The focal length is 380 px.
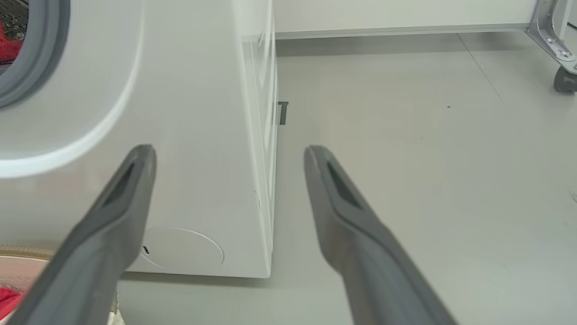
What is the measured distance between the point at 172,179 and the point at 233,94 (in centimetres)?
11.2

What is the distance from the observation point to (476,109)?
762mm

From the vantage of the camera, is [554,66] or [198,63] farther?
[554,66]

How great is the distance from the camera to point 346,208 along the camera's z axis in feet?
0.301

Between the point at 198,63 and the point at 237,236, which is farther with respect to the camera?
the point at 237,236

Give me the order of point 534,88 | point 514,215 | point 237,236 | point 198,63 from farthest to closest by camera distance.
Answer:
point 534,88 > point 514,215 > point 237,236 > point 198,63

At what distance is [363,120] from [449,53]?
0.314 meters

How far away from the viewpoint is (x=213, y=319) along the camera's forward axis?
0.462 m

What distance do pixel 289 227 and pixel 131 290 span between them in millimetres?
235

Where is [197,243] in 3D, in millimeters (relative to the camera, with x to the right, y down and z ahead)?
(-102, 90, 415)

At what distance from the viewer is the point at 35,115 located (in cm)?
31.1

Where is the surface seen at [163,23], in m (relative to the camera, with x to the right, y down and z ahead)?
(-0.084, -0.094, 0.245)

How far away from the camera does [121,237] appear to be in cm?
7.8

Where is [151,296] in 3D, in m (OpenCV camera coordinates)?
(-0.178, 0.176, 0.478)

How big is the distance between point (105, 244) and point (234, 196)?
29.4 cm

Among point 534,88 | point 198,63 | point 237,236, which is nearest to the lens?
point 198,63

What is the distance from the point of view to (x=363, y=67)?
0.882 meters

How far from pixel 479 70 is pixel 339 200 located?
34.17 inches

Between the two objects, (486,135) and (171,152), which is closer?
(171,152)

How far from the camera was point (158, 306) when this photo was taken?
1.535ft

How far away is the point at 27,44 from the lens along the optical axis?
10.32 inches

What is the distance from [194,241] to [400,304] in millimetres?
371

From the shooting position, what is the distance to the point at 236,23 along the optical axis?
25.1cm
